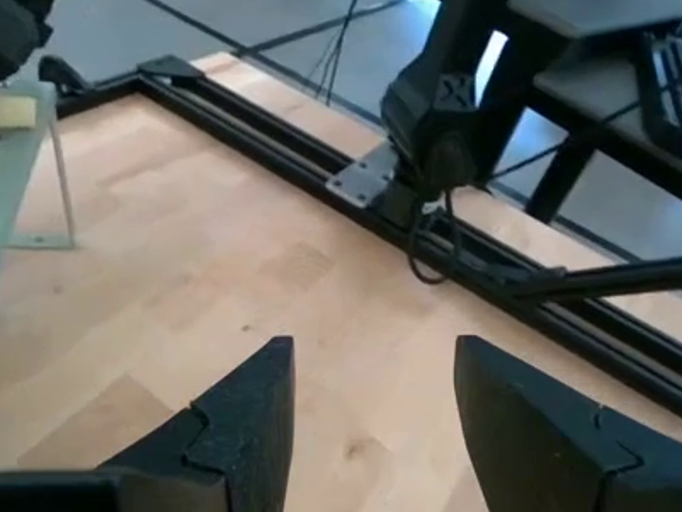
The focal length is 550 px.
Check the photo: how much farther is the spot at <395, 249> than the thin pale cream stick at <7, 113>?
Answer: About 24.4 cm
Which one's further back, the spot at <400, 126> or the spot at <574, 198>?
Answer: The spot at <574, 198>
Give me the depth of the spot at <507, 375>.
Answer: About 8.6 cm
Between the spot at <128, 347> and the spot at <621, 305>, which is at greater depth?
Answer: The spot at <621, 305>
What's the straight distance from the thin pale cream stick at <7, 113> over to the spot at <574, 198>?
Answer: About 244.9 cm
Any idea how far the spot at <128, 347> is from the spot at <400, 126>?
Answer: About 30.1 cm
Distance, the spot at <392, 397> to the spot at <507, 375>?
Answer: About 36.2 cm
